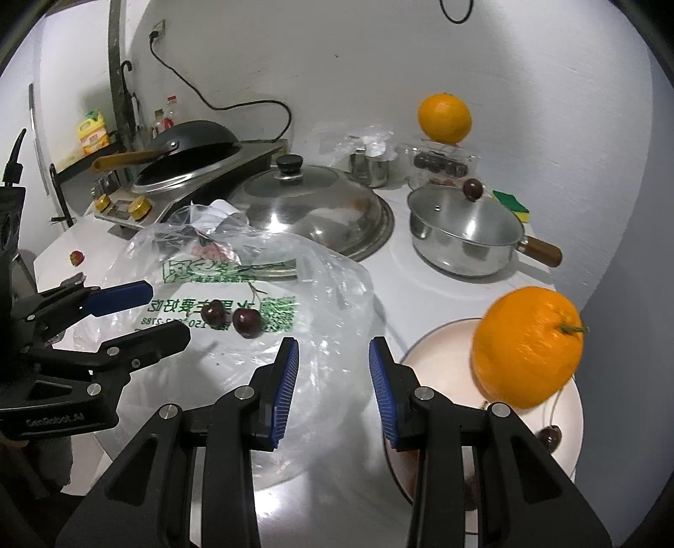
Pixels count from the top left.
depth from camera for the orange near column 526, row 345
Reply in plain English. The range from the camera to the orange near column 526, row 345 is 126 mm.
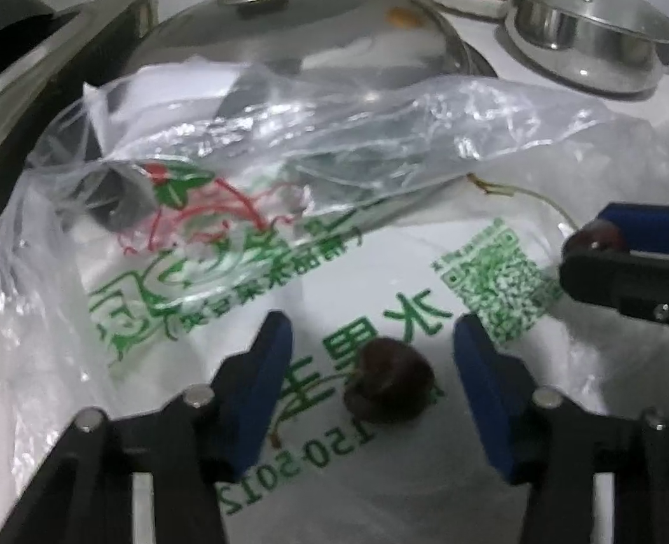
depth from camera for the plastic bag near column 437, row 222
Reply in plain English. The range from the camera to the plastic bag near column 437, row 222 is 173 mm.
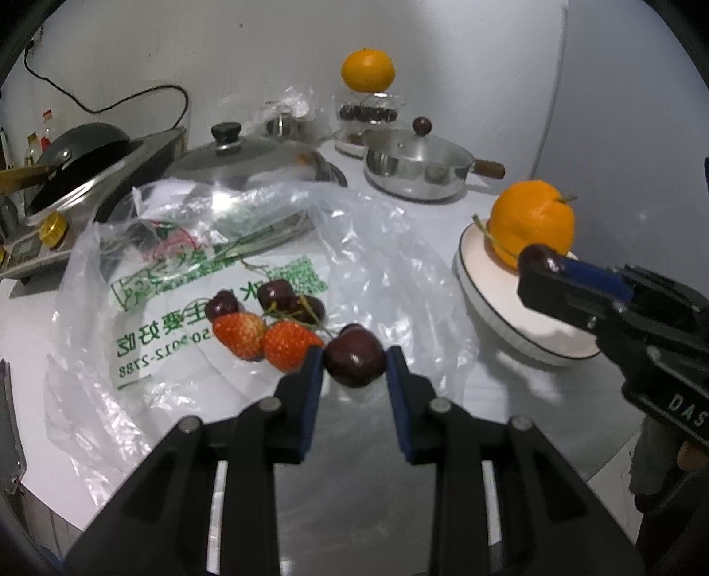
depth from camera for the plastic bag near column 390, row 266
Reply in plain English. The range from the camera to the plastic bag near column 390, row 266 is 187 mm.
